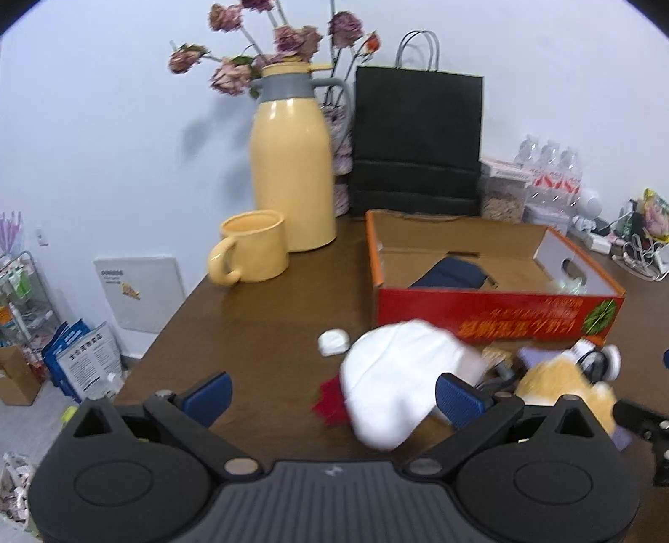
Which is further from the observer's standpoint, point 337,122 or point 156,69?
point 156,69

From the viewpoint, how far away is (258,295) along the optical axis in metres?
0.404

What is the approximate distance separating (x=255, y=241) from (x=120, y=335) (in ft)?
3.692

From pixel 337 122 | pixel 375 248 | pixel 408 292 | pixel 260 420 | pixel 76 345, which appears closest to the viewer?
pixel 260 420

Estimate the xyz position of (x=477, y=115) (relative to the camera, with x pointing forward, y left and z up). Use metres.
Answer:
(0.501, -0.271, 0.306)

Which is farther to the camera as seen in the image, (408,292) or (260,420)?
(408,292)

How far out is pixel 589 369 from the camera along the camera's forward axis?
23.0 centimetres

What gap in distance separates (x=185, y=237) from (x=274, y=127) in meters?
0.551

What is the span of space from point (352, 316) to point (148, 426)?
0.294 m

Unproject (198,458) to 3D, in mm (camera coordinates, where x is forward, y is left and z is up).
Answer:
(57, 32, -42)

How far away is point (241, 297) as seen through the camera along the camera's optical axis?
15.83 inches

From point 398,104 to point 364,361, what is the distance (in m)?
0.508

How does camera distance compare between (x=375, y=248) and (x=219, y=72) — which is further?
(x=219, y=72)

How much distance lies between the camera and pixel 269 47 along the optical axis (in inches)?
22.19

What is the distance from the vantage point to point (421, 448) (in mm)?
207

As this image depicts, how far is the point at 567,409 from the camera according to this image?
0.232ft

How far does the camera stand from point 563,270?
39.6 cm

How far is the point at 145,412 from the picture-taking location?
0.077 m

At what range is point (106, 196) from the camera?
2.634ft

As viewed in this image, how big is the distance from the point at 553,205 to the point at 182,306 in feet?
2.618

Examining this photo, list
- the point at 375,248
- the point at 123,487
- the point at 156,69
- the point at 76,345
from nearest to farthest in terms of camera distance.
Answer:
the point at 123,487 → the point at 375,248 → the point at 156,69 → the point at 76,345

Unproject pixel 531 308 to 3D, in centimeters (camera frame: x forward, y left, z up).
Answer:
(27.6, -20.4, -3.3)

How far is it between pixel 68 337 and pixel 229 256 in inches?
47.73
